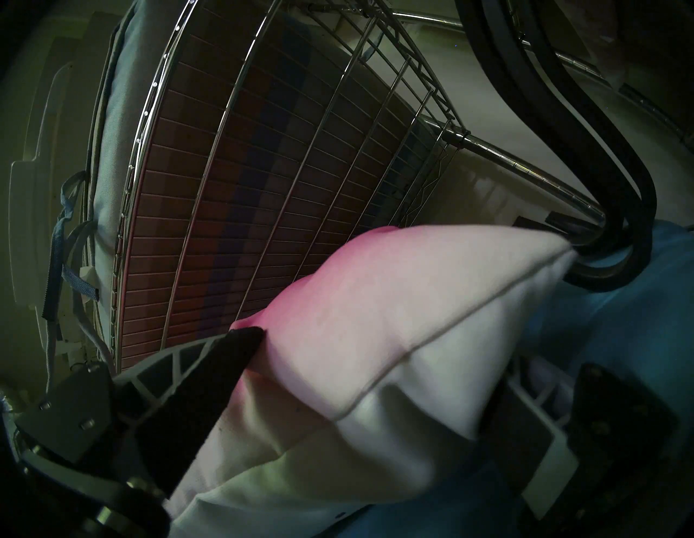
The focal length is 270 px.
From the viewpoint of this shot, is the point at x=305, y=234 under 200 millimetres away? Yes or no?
No
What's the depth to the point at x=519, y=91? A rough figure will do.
108 millimetres
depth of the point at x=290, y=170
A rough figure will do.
273 millimetres
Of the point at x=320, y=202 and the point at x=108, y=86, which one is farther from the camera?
The point at x=320, y=202
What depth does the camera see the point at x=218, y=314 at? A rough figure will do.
330 millimetres
